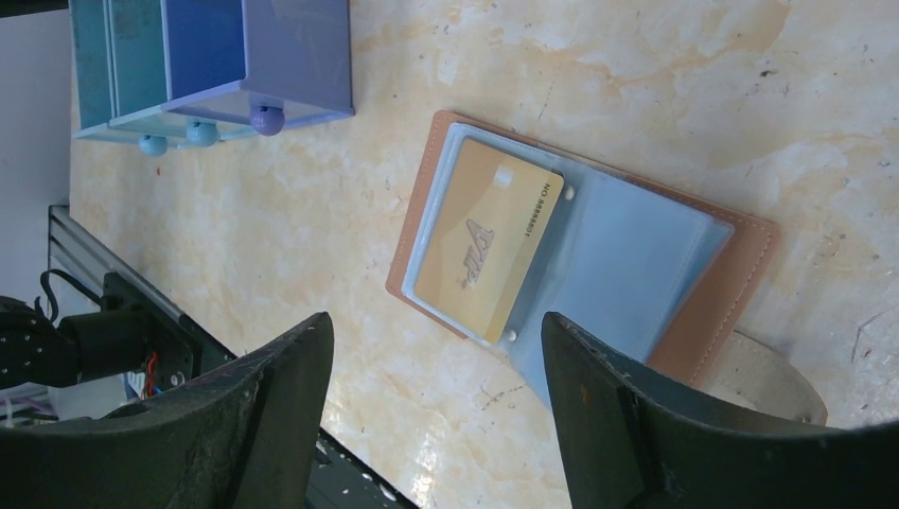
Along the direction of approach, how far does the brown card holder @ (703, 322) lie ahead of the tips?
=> Something like 14 millimetres.
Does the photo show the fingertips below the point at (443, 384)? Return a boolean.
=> False.
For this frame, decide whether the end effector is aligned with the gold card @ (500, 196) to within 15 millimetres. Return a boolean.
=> False
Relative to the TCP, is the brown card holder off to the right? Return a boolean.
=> True
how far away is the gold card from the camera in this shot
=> The gold card sits about 211 millimetres away.
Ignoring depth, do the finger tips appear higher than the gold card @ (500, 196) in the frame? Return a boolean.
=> False.
